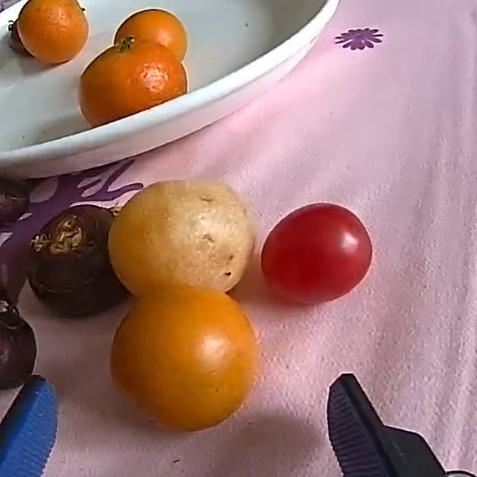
**With y pointing up, when moving the mouse from the red tomato at (316, 253) to the large orange at (183, 356), is the vertical offset positive or negative?**
negative

**If the red tomato at (316, 253) is dragged toward the large orange at (183, 356), which side of the red tomato at (316, 253) leads, right or left?**
left

**In this photo, which way should my eyes move to go from the pale yellow fruit at (183, 239) to the red tomato at (316, 253), left or right?**
right

